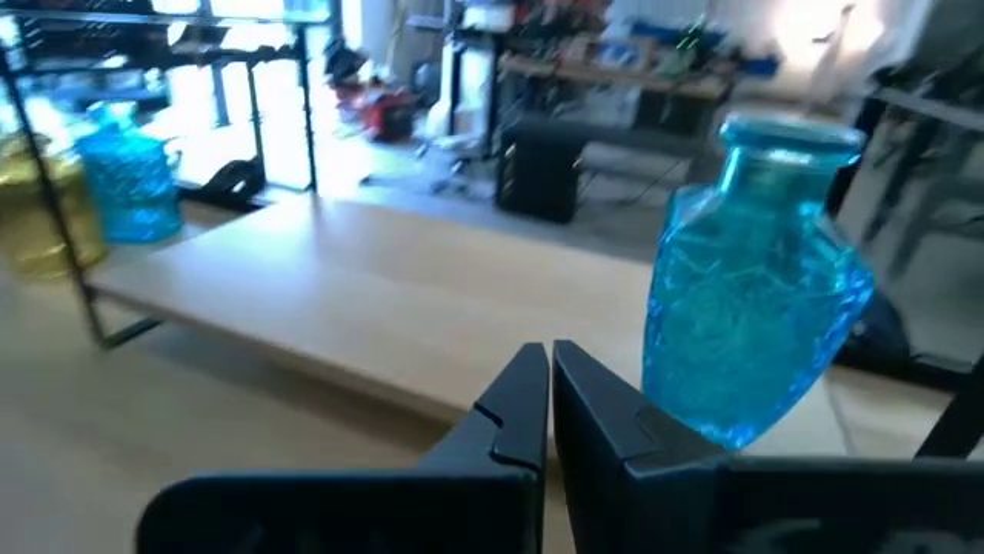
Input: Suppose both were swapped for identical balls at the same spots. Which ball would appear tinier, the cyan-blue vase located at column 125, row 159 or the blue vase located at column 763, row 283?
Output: The cyan-blue vase
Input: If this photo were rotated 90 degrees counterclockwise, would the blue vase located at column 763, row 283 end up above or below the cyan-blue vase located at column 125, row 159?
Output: Above
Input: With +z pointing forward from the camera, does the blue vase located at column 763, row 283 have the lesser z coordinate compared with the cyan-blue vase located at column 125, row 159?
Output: Yes
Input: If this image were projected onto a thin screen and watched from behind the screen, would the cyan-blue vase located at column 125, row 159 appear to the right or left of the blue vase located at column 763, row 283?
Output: Right
